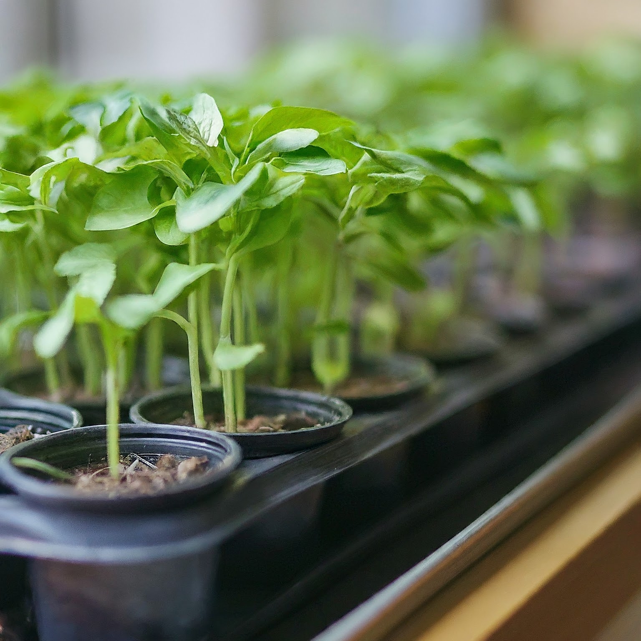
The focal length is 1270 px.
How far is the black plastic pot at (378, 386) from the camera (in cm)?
48.9
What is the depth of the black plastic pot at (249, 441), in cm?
41.8
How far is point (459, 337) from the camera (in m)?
0.562
